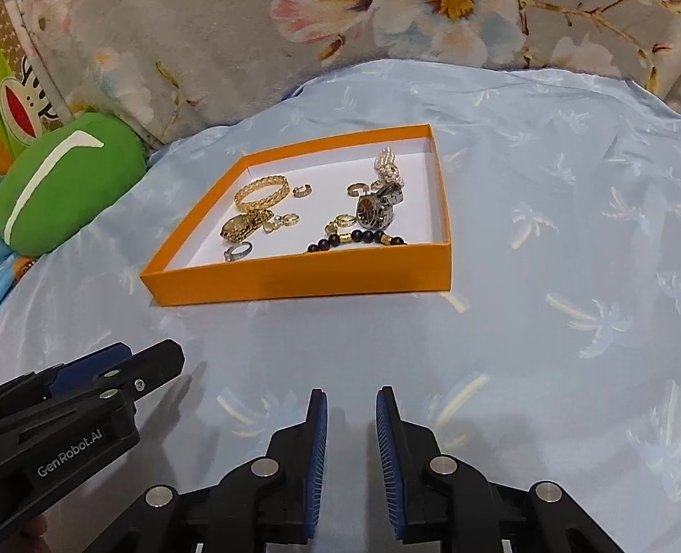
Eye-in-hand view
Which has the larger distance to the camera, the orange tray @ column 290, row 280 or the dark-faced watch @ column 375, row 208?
dark-faced watch
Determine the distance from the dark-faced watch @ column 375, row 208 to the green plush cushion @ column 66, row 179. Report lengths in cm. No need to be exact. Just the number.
60
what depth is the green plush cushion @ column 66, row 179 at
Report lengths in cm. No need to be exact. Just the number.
47
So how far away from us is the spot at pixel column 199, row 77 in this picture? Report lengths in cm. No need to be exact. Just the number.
49
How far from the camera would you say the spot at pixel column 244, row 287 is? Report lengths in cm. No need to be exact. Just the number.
21
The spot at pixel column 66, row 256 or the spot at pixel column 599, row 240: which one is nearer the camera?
spot at pixel column 599, row 240
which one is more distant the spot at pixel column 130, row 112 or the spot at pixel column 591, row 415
spot at pixel column 130, row 112
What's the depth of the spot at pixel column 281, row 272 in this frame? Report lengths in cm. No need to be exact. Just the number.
19
